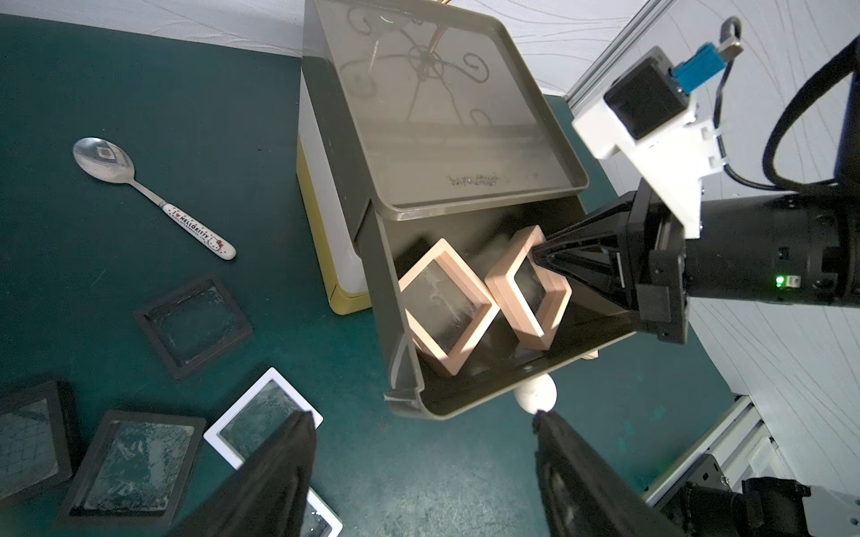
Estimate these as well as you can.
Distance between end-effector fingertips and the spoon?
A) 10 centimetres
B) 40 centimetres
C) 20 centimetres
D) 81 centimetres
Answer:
B)
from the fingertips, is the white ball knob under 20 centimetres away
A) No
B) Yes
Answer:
B)
